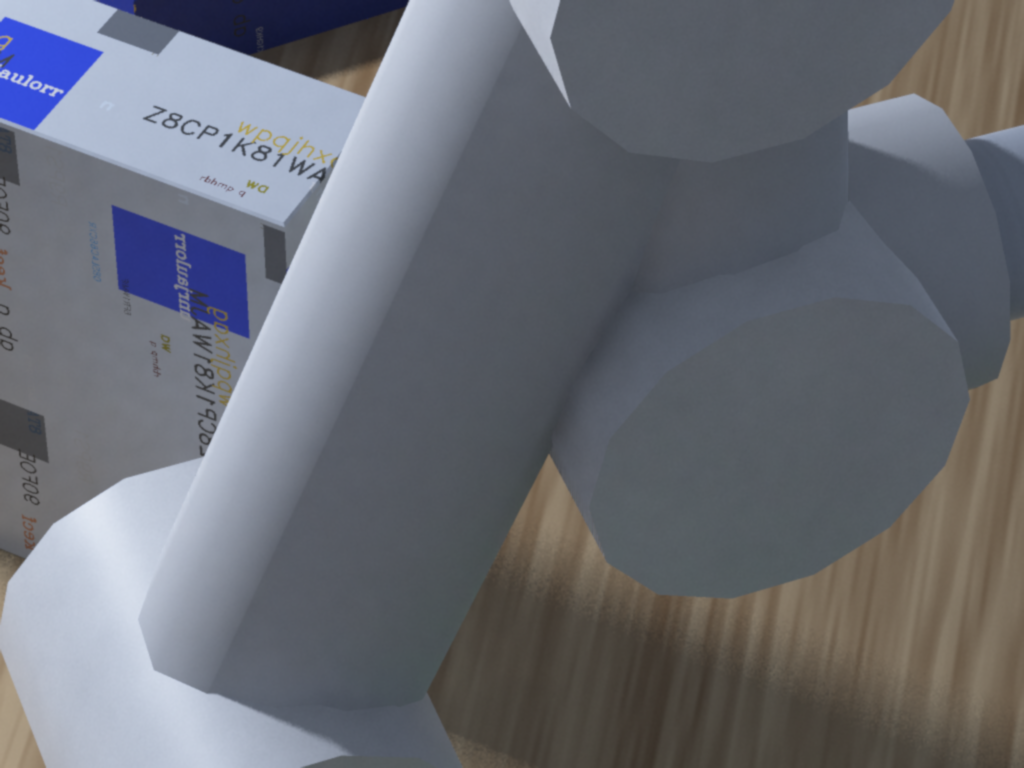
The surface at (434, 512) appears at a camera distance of 40.6 inches.
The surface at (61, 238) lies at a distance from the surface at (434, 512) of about 8.0 inches.
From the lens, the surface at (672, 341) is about 39.6 inches away.
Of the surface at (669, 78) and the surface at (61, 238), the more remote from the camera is the surface at (61, 238).
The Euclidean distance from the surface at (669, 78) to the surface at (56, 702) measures 10.9 inches.
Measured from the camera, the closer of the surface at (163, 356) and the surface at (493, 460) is the surface at (493, 460).
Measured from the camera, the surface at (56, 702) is 43.5 inches away.
